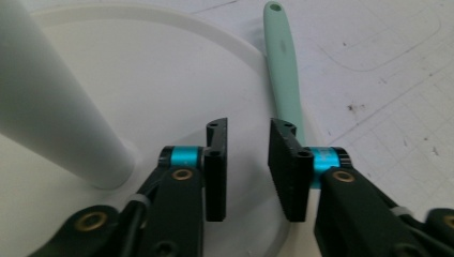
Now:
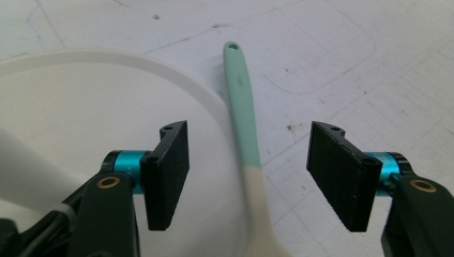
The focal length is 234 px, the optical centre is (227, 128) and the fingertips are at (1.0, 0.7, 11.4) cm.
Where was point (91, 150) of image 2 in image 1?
[142, 119]
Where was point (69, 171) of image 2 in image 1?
[123, 141]
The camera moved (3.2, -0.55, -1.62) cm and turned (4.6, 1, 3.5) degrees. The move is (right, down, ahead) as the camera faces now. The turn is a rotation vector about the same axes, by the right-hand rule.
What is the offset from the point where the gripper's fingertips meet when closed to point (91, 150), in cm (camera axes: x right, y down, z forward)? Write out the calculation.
In image 1: (142, 119)
Lens distortion: small
Without the rotation = (142, 119) rotated by (-4.6, -1, -3.5) degrees = (137, 143)
Parallax in x = 137 - 91 = 46 px
Pixels from centre = 137 - 227 = -90 px
Depth = (focal length * move right - pixels from centre * move ahead) / parallax = (234 * 3.2 - (-90) * (-1.62)) / 46 = (748.8 - 145.8) / 46 = 603 / 46 = 13.1 cm
Right of the camera = (x - centre x) * depth / focal length = (91 - 227) * 13.1 / 234 = -7.6 cm
Down from the camera = (y - centre y) * depth / focal length = (150 - 128) * 13.1 / 234 = 1.2 cm
Offset = (right, down, depth) - fingertips = (-7.6, 1.2, 13.1) - (1.0, 0.7, 11.4) = (-8.6, 0.5, 1.7) cm
Between the fingers? no
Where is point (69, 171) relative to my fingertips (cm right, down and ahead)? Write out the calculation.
In image 1: (123, 141)
Lens distortion: small
Without the rotation = (123, 141) rotated by (-4.6, -1, -3.5) degrees = (119, 167)
Parallax in x = 119 - 69 = 50 px
Pixels from centre = 119 - 227 = -108 px
Depth = (focal length * move right - pixels from centre * move ahead) / parallax = (234 * 3.2 - (-108) * (-1.62)) / 50 = (748.8 - 174.96) / 50 = 573.84 / 50 = 11.5 cm
Right of the camera ≈ -7.9 cm
Down from the camera ≈ 2.2 cm
Offset = (right, down, depth) - fingertips = (-7.9, 2.2, 11.5) - (1.0, 0.7, 11.4) = (-8.9, 1.5, 0.1) cm
Between the fingers? no
